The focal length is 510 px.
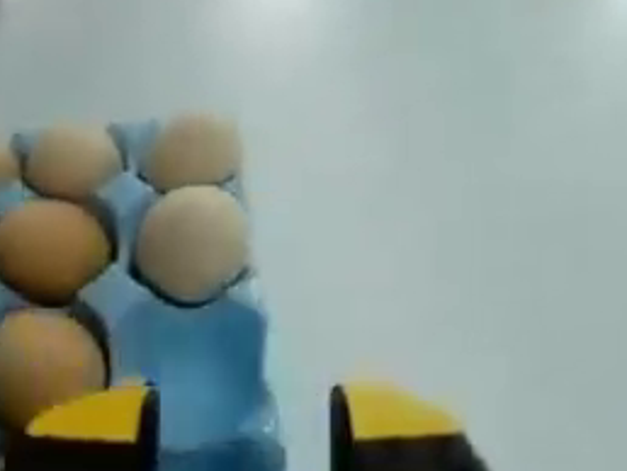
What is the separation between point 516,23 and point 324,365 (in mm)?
356

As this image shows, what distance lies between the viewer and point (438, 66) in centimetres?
33.2

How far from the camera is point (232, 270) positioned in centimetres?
16.2

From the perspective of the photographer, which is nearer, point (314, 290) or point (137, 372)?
point (137, 372)

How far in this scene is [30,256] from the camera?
14.9 centimetres

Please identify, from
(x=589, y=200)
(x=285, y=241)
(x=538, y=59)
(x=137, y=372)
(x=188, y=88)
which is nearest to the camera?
(x=137, y=372)

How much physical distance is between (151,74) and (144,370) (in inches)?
8.32

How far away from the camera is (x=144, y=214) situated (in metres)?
0.183

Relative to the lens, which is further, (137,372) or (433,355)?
(433,355)

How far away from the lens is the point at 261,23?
350mm

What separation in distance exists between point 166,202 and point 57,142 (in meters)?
0.058

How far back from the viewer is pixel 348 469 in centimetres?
8.1

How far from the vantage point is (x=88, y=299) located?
0.502ft

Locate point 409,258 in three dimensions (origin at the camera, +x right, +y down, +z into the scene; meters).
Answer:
(0.043, 0.011, 0.226)

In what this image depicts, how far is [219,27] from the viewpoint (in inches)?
13.45

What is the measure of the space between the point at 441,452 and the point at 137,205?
0.471 feet

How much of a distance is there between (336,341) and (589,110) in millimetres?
257

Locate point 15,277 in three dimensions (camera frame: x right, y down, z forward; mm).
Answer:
(-97, 17, 148)

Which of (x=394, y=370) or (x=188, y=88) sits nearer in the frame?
(x=394, y=370)

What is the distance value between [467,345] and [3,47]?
0.360m

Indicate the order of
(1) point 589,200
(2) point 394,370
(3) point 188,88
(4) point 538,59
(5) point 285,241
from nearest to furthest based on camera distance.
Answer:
(2) point 394,370 < (5) point 285,241 < (1) point 589,200 < (3) point 188,88 < (4) point 538,59

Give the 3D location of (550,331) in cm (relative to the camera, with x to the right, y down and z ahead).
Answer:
(10.5, 4.5, 20.7)

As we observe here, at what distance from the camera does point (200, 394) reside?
0.152 meters
